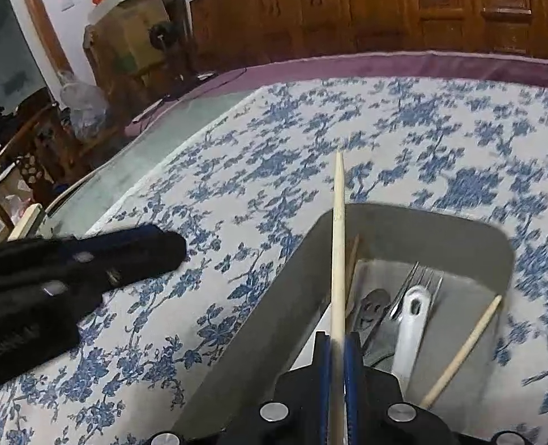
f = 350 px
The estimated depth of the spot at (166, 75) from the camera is 65.6 inches.
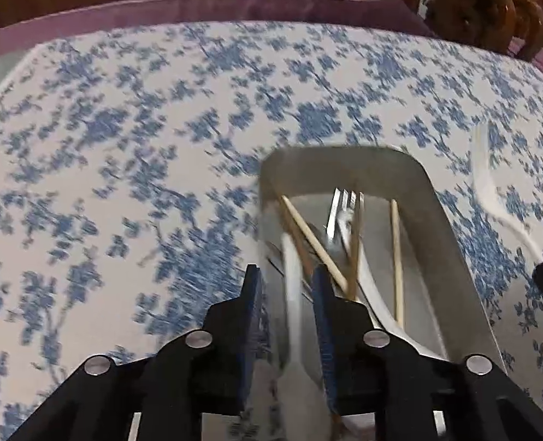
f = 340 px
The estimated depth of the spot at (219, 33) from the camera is 18.1 inches.
